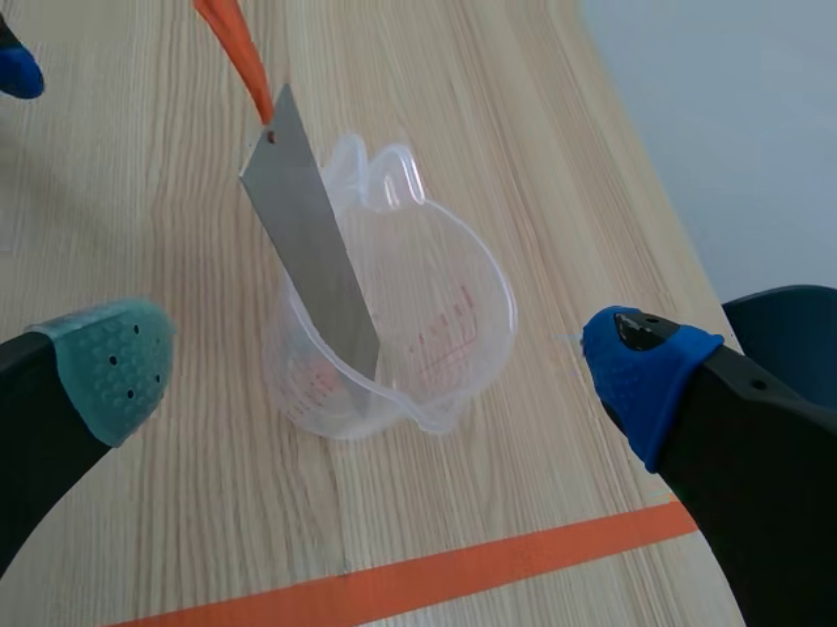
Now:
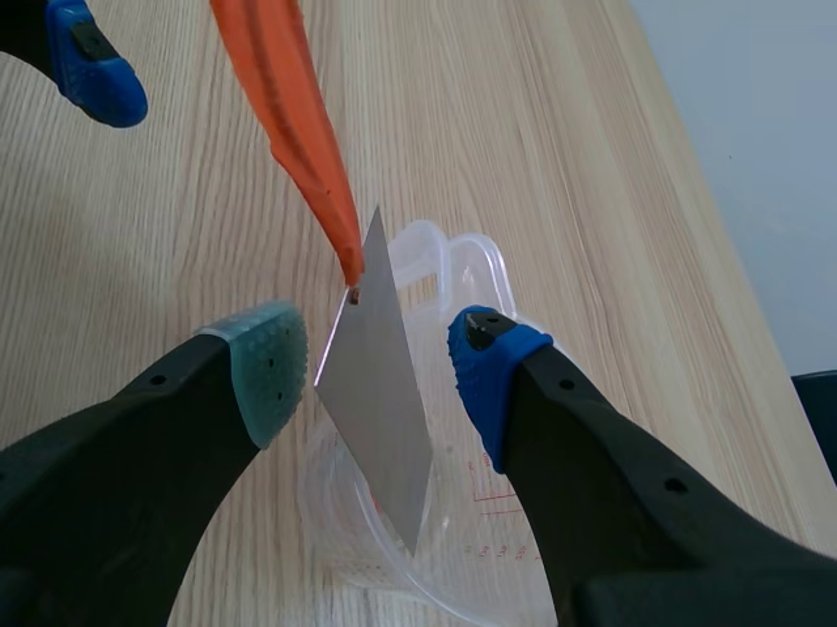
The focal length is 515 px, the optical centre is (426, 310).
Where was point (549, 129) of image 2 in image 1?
[482, 84]
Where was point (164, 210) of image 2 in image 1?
[135, 152]
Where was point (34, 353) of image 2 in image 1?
[36, 260]
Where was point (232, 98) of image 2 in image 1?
[188, 60]
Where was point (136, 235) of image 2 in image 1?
[113, 171]
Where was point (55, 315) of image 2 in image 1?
[51, 232]
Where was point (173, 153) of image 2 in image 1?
[139, 106]
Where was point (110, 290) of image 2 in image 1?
[95, 213]
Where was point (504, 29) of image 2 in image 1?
out of view
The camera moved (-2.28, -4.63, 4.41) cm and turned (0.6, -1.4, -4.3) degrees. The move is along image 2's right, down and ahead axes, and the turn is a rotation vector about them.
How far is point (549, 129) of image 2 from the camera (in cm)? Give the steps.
In image 1: (482, 84)
Lens distortion: small
Without the rotation = (482, 84) rotated by (-0.6, 1.4, 4.3) degrees = (511, 95)
Disparity in x = 511 - 549 = -38 px
Pixels from centre = 511 - 426 = 85 px
Depth = (focal length * move right - pixels from centre * move ahead) / disparity = (515 * (-2.28) - 85 * 4.41) / (-38) = (-1174.2 - 374.85) / (-38) = -1549.05 / (-38) = 40.8 cm
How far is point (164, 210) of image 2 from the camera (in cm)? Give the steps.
In image 1: (135, 152)
Lens distortion: small
Without the rotation = (135, 152) rotated by (-0.6, 1.4, 4.3) degrees = (164, 139)
Disparity in y = 139 - 210 = -71 px
Pixels from centre = 139 - 310 = -171 px
Depth = (focal length * move down - pixels from centre * move ahead) / disparity = (515 * (-4.63) - (-171) * 4.41) / (-71) = (-2384.45 - (-754.11)) / (-71) = -1630.34 / (-71) = 23.0 cm
